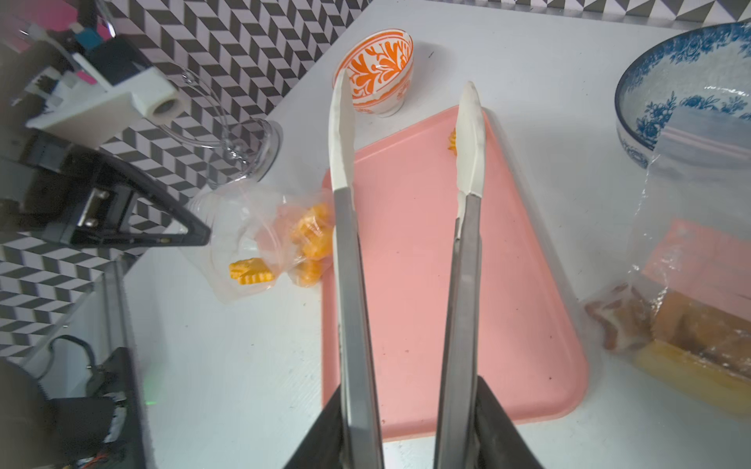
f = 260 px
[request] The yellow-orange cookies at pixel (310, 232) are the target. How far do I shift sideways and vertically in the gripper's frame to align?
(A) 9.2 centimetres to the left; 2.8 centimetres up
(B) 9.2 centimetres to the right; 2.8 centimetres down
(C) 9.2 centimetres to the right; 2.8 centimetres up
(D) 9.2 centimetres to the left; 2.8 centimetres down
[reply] D
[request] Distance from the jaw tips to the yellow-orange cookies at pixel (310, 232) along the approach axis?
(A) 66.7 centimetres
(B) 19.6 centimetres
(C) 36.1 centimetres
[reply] B
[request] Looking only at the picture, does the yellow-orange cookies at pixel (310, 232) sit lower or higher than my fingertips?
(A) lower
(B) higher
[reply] B
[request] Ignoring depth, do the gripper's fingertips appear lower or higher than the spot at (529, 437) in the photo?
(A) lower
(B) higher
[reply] B
